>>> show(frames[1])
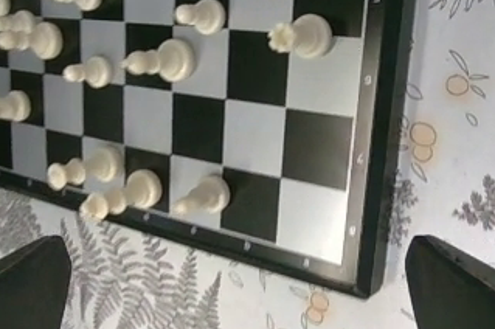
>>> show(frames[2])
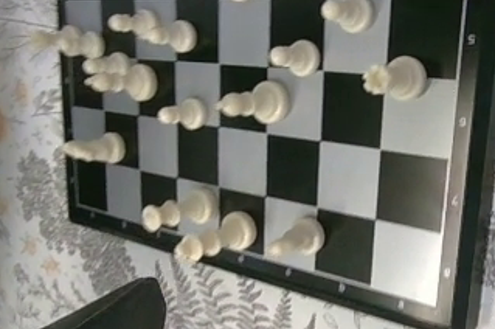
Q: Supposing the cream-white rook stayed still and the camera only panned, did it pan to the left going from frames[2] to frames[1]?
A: no
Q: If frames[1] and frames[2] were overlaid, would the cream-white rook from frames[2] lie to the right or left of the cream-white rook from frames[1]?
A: right
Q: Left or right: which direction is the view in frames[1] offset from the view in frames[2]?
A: right
